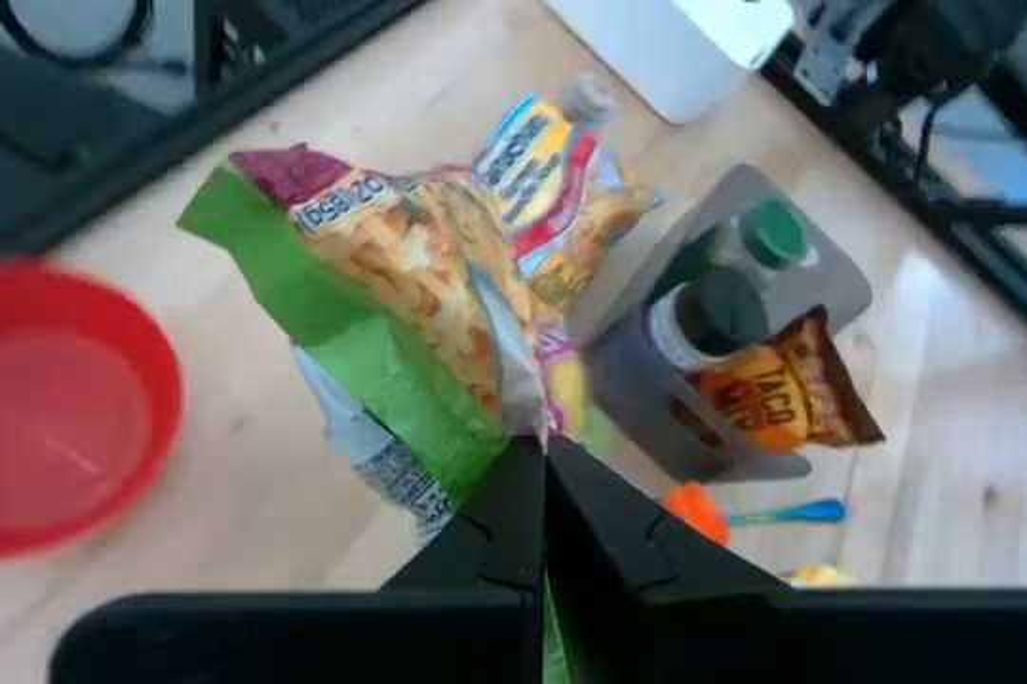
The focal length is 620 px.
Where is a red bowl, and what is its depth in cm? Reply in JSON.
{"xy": [21, 407], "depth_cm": 27.1}
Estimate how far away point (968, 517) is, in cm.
51.2
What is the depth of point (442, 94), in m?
0.446
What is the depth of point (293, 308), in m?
0.096
